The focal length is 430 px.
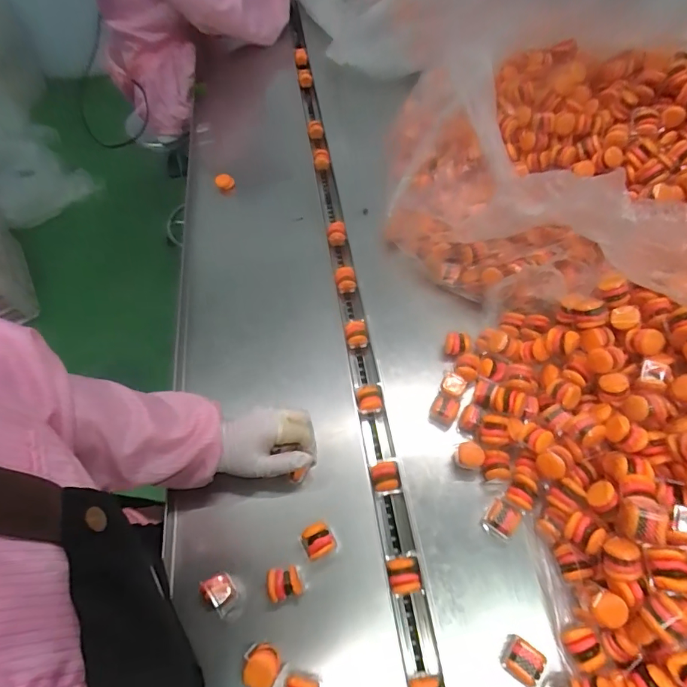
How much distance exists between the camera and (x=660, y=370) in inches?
17.41

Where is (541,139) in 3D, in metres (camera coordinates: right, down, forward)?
(0.285, -0.294, 0.613)

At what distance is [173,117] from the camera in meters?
1.09

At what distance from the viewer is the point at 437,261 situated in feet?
2.04

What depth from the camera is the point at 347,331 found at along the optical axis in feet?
1.96

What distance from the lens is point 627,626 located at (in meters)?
0.38

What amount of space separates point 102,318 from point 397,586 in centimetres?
215.3

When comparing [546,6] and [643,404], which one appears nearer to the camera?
[643,404]

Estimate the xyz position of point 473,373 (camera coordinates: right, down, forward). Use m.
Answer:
(0.163, 0.038, 0.534)

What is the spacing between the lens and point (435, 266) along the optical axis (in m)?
0.63

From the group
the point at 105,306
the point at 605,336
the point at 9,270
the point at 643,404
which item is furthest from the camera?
the point at 105,306

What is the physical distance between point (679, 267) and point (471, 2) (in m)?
0.46

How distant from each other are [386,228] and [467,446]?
14.25 inches

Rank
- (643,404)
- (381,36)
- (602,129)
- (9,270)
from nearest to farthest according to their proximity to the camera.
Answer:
(643,404) < (602,129) < (381,36) < (9,270)

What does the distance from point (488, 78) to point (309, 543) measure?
24.88 inches

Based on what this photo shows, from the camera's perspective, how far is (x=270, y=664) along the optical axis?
39.0 cm

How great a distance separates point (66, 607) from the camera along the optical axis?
0.22m

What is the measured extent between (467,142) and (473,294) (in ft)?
0.75

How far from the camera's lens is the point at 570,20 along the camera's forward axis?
621 millimetres

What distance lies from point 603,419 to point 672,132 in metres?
0.42

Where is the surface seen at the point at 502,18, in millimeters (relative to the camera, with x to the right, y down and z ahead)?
(223, -454, 597)

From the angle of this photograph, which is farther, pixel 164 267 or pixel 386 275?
pixel 164 267

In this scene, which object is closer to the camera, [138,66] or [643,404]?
[643,404]
